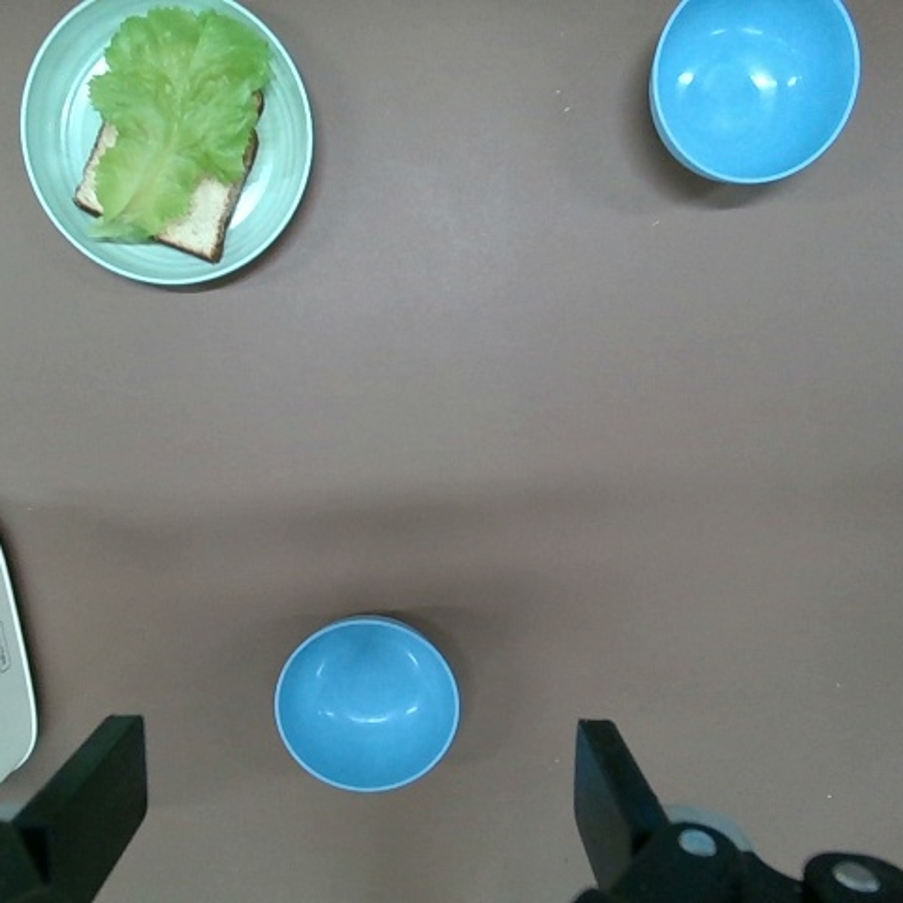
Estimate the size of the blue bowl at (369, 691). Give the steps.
True size ≈ 13.2 cm
Edges: (295, 759), (437, 653)
Apparent size = √((437 - 295)² + (759 - 653)²) = 177 px
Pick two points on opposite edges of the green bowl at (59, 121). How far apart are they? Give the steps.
True size ≈ 19.9 cm
Edges: (21, 142), (311, 142)
Apparent size = 311 - 21 = 290 px
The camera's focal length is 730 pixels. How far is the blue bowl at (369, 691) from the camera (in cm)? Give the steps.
Depth = focal length × true size / apparent size = 730 × 13.2 / 177 = 54.4 cm
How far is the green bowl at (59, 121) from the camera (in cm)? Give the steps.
Depth = focal length × true size / apparent size = 730 × 19.9 / 290 = 50.1 cm
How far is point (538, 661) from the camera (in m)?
0.581
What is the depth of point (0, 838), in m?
0.106
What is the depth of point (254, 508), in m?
0.562
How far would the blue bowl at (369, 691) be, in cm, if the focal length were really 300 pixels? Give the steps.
Depth = focal length × true size / apparent size = 300 × 13.2 / 177 = 22.4 cm
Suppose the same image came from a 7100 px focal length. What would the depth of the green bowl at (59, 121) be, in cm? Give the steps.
Depth = focal length × true size / apparent size = 7100 × 19.9 / 290 = 487.2 cm
